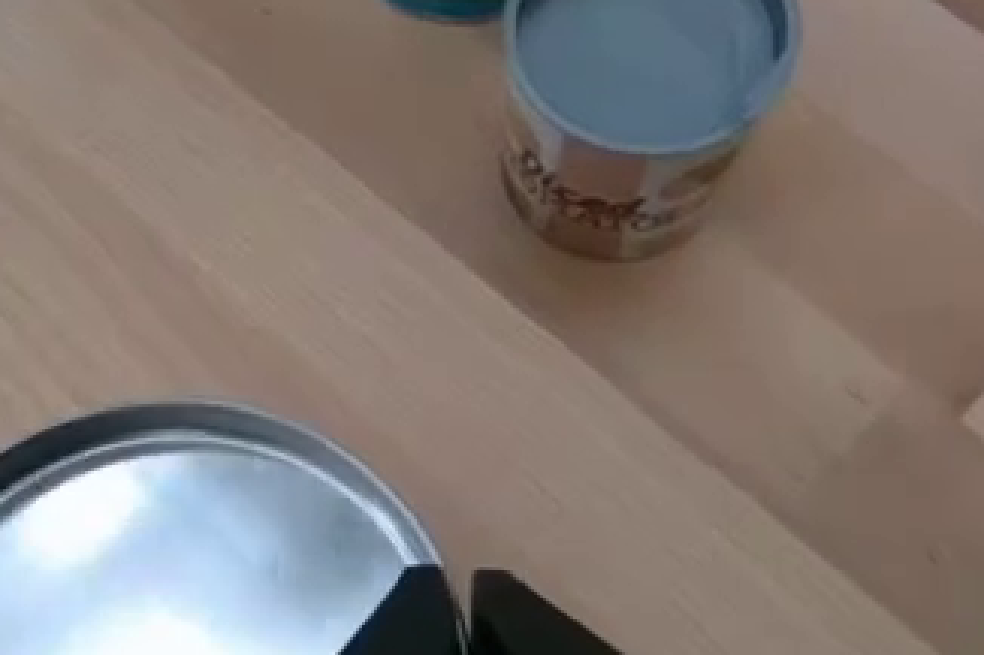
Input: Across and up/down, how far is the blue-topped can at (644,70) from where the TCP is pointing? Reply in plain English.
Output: Move 5.0 centimeters to the right and 5.6 centimeters up.
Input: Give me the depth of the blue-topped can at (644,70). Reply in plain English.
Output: Roughly 21.5 centimeters from the viewpoint.
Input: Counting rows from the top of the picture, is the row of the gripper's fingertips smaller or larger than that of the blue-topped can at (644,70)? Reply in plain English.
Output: The row number is larger for the gripper's fingertips.
